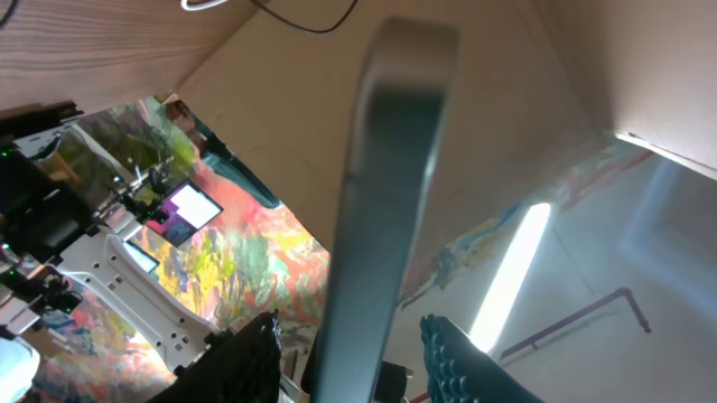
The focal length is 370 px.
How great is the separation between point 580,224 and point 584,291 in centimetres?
57.0

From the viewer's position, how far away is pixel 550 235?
321.4 centimetres

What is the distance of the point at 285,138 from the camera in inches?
36.41

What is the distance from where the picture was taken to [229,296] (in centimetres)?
295.6

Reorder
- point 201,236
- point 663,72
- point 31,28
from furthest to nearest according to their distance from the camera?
1. point 201,236
2. point 663,72
3. point 31,28

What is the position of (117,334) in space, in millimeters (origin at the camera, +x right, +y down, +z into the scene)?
(-1935, 1049, 2869)

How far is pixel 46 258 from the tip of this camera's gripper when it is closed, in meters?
0.48

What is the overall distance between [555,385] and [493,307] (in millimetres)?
801

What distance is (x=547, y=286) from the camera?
316.0cm

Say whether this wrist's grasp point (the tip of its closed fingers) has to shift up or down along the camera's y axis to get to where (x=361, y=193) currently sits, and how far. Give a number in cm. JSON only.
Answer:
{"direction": "up", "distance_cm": 3.5}

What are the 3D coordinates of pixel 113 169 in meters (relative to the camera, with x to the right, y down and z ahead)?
(-1.262, -0.171, 1.849)

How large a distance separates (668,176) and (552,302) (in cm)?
137.9

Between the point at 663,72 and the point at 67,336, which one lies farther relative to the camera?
the point at 67,336

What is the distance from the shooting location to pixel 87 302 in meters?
2.72

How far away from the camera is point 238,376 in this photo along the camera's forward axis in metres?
0.07

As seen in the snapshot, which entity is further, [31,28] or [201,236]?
[201,236]

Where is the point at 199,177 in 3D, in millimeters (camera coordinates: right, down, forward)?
(-1078, -172, 2448)

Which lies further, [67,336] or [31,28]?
[67,336]

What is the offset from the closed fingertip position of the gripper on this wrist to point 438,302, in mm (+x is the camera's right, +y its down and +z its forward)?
(735, 895, 3272)

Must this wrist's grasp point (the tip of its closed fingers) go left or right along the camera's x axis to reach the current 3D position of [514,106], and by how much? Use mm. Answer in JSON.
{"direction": "right", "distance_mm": 394}

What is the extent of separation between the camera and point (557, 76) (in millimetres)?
887

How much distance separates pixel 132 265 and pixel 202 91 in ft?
1.85

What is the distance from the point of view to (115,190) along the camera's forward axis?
176.3 centimetres

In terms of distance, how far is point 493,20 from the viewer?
2.686ft

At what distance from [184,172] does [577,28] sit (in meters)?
2.28

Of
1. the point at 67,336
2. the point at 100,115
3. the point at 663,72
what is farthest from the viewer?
the point at 67,336

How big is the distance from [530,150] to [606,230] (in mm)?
2653
